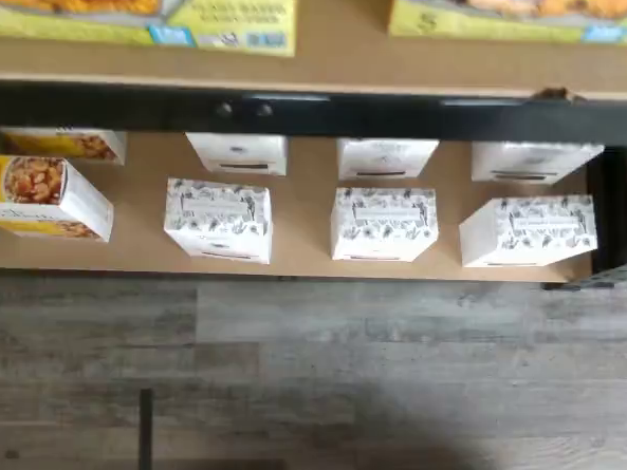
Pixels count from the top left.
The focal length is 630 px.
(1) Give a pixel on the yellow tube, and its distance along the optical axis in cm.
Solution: Not visible.
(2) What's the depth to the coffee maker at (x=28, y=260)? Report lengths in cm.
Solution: Can't see any coffee maker.
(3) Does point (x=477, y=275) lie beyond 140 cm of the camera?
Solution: No.
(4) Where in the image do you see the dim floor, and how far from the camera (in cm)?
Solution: (x=395, y=390), 98.2 cm
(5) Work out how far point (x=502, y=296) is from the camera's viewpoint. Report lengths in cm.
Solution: 101.4 cm.
